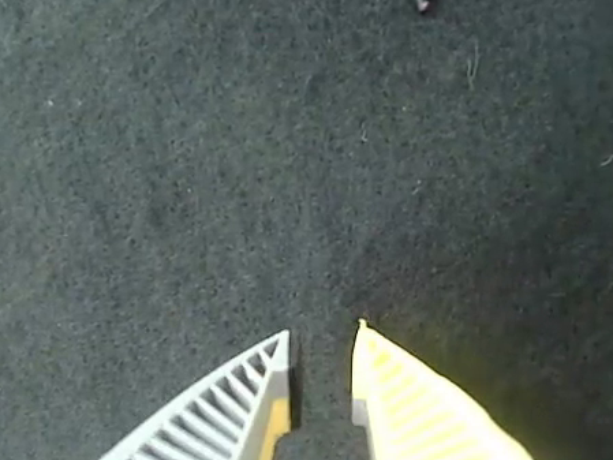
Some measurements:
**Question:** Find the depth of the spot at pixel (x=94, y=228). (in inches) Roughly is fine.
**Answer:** 6

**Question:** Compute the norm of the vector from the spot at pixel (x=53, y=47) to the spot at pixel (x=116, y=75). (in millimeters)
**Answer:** 22

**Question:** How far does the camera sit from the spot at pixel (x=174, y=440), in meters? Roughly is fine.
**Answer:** 0.10

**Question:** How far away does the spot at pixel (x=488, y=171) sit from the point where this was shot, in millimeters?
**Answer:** 131

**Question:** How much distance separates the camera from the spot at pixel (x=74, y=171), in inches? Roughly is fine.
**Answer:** 7

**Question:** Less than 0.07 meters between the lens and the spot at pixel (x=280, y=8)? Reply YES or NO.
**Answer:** NO.

